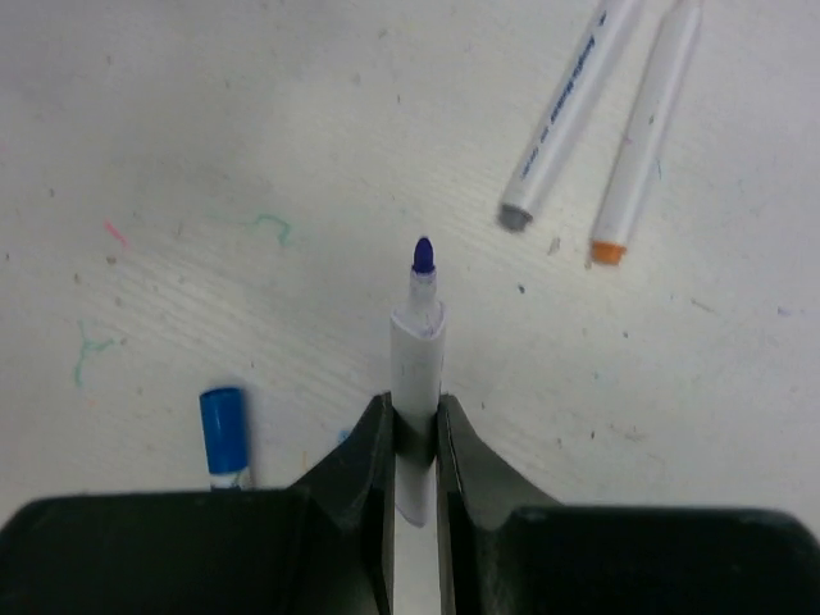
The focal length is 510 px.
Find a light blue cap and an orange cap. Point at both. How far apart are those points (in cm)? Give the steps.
Light blue cap: pixel (221, 406), depth ≈ 18.8 cm
Orange cap: pixel (605, 253), depth ≈ 19.1 cm
Offset across the image ≈ 15.6 cm
Depth offset = 19.1 - 18.8 = 0.3 cm
Straight-line distance = √(offset across the image² + depth offset²) = √(15.6² + 0.3²) = 15.6 cm
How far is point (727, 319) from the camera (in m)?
0.196
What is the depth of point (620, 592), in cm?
3.3
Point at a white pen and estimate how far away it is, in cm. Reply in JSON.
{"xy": [668, 64], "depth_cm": 17.8}
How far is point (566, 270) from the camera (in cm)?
19.4
